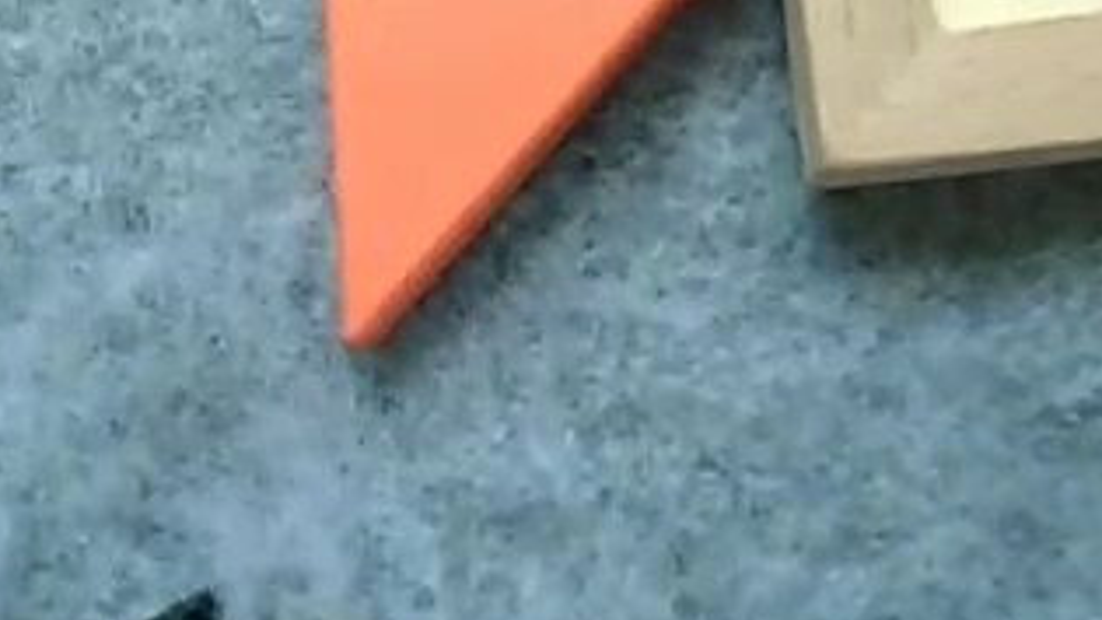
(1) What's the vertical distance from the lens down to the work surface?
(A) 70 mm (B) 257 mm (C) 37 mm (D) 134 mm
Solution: (D)
